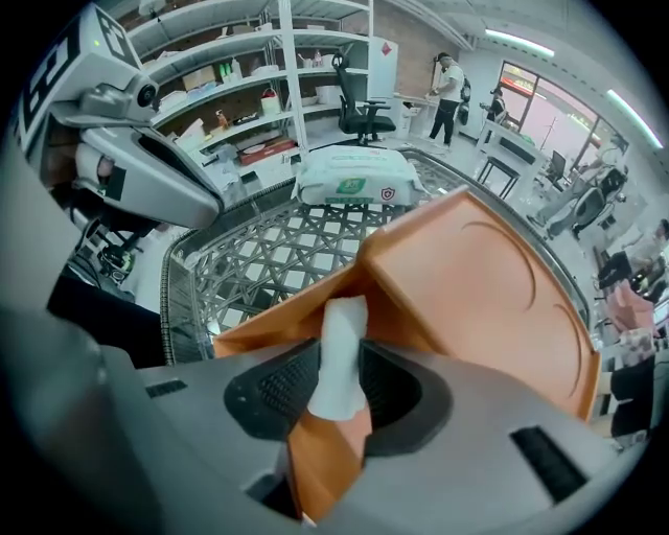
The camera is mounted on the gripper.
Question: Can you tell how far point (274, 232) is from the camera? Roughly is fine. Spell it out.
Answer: Twenty-two centimetres.

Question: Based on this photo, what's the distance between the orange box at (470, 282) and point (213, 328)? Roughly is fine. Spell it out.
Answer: Twenty-five centimetres.

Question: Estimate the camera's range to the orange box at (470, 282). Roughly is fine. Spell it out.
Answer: Eight centimetres.

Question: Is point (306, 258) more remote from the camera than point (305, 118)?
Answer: No.

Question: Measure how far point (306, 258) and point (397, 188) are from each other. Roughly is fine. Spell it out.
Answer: Fifteen centimetres.

